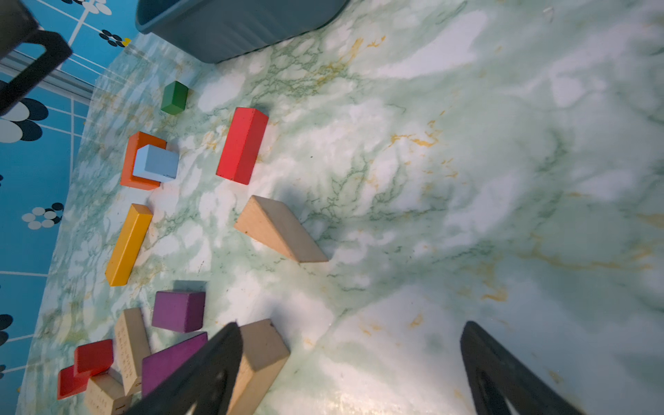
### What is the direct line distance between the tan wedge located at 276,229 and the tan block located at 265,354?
70 millimeters

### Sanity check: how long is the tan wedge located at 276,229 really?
57 millimeters

